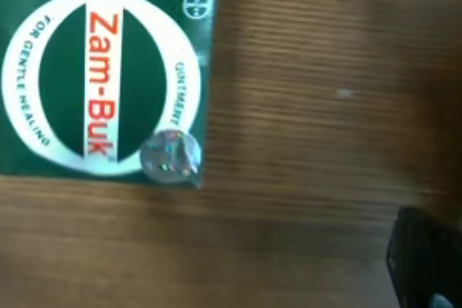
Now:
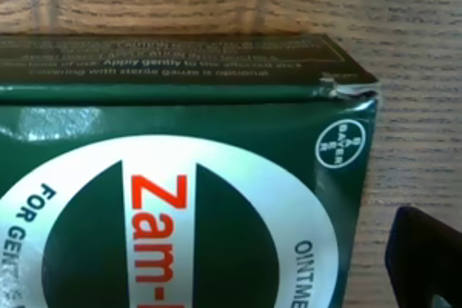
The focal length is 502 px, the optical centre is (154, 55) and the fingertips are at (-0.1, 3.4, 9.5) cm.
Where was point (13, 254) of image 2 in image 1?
[24, 59]
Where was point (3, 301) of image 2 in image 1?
[15, 91]
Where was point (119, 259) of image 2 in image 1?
[81, 64]
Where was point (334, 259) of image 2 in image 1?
[198, 78]
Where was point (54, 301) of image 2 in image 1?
[43, 92]
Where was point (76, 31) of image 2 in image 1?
out of view
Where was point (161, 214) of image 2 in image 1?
[104, 37]
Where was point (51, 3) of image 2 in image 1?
out of view
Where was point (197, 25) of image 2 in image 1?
out of view
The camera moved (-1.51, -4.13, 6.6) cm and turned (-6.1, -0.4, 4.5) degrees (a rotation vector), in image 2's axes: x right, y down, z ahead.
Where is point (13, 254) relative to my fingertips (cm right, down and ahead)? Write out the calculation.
In image 1: (24, 59)
Lens distortion: small
Corrected for the turn = (24, 59) rotated by (6.1, 0.4, -4.5) degrees = (26, 16)
Parallax in y = 16 − 254 = -238 px
Pixels from centre = 16 − 55 = -39 px
Depth = (focal length × move down − pixels from centre × move ahead) / parallax = (502 × (-4.13) − (-39) × 6.6) / (-238) = (-2073.26 − (-257.4)) / (-238) = -1815.86 / (-238) = 7.6 cm
Right of the camera = (x − centre x) × depth / focal length = (13 − 154) × 7.6 / 502 = -2.1 cm
Down from the camera = (y − centre y) × depth / focal length = (254 − 55) × 7.6 / 502 = 3.0 cm
From the fingertips = (right, down, depth) − fingertips = (-2.1, 3.0, 7.6) − (-0.1, 3.4, 9.5) = (-2.0, -0.4, -1.9) cm
Between the fingers? maybe
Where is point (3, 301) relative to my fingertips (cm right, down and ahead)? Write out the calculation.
In image 1: (15, 91)
Lens distortion: small
Corrected for the turn = (15, 91) rotated by (6.1, 0.4, -4.5) degrees = (20, 48)
Parallax in y = 48 − 301 = -253 px
Pixels from centre = 48 − 55 = -7 px
Depth = (focal length × move down − pixels from centre × move ahead) / parallax = (502 × (-4.13) − (-7) × 6.6) / (-253) = (-2073.26 − (-46.2)) / (-253) = -2027.06 / (-253) = 8.0 cm
Right of the camera = (x − centre x) × depth / focal length = (3 − 154) × 8.0 / 502 = -2.4 cm
Down from the camera = (y − centre y) × depth / focal length = (301 − 55) × 8.0 / 502 = 3.9 cm
From the fingertips = (right, down, depth) − fingertips = (-2.4, 3.9, 8.0) − (-0.1, 3.4, 9.5) = (-2.3, 0.5, -1.5) cm
Between the fingers? maybe
